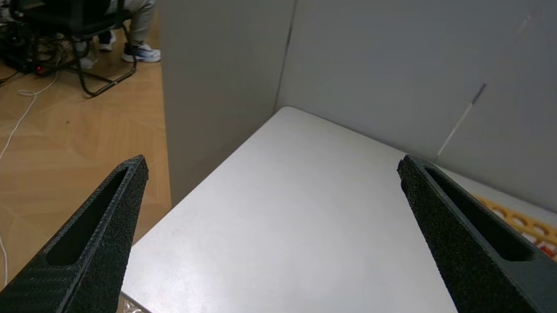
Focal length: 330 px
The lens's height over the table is 43.8 cm.
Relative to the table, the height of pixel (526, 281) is 37.8 cm.
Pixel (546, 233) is 8.4 cm above the table.
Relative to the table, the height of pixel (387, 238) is 0.0 cm.
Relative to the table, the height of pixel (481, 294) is 36.7 cm.
